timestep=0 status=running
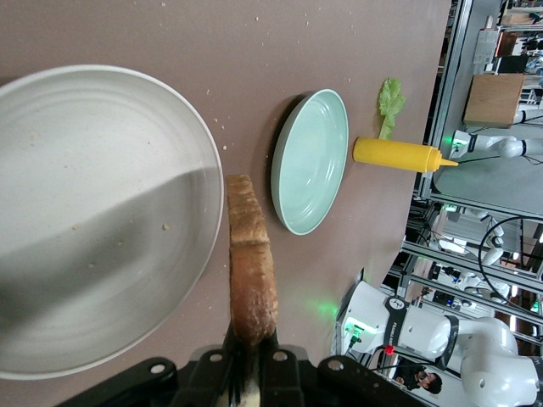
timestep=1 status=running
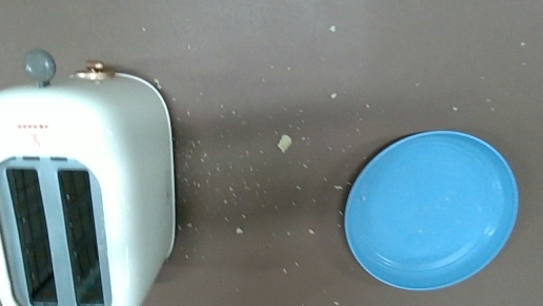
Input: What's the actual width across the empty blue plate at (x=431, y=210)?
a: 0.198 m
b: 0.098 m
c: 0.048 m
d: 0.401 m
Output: a: 0.198 m
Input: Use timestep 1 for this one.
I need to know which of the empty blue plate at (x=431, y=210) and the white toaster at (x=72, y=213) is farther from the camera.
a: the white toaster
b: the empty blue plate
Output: b: the empty blue plate
